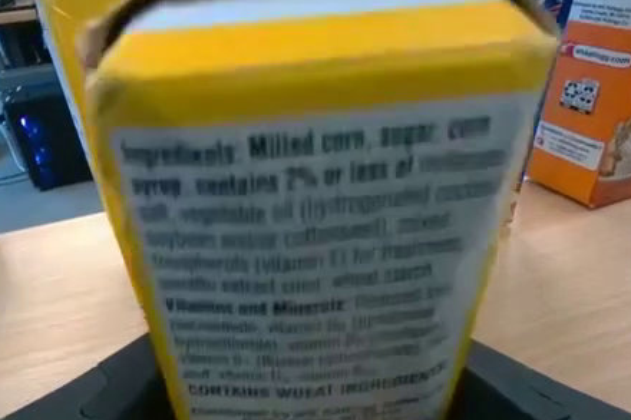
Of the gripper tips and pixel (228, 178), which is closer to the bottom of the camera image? The gripper tips
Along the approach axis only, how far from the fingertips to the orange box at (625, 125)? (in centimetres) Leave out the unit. 11.1
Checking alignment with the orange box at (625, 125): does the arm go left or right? right
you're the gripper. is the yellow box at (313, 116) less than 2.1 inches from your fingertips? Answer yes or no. No
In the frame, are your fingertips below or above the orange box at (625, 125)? Below
